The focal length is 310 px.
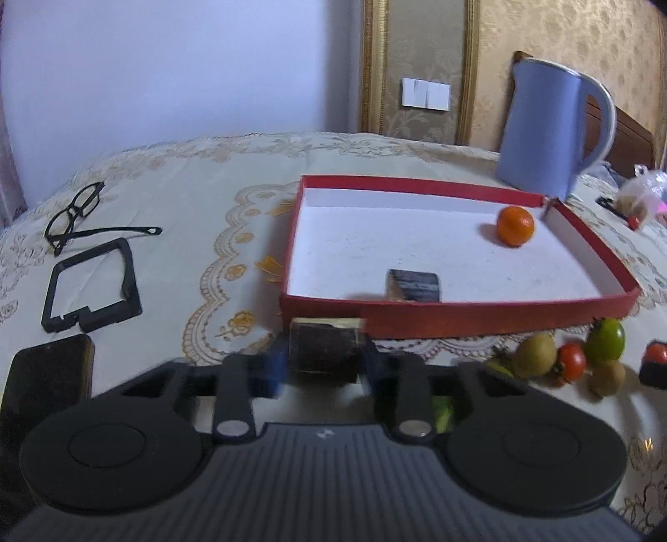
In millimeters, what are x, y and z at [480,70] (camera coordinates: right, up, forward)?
(551, 680, 838)

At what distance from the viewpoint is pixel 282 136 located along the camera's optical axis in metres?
0.603

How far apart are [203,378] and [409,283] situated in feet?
0.406

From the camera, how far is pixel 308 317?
0.168 meters

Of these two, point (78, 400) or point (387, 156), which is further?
point (387, 156)

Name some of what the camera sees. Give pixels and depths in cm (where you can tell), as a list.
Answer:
- phone (46, 375)
- red box (459, 319): 16.8 cm

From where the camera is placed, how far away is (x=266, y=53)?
2.441 feet

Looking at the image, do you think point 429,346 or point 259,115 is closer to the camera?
point 429,346

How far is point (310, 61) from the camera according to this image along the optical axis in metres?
0.786

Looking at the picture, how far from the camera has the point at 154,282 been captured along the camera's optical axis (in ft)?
0.730

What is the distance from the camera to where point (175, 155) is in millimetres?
510

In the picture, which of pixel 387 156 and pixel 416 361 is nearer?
pixel 416 361

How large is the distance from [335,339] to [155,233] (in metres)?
0.232

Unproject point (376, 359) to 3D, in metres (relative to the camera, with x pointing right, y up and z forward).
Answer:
(0.019, -0.035, 0.109)

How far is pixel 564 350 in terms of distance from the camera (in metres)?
0.144

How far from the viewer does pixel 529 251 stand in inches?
10.62

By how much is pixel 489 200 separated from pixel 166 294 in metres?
0.345
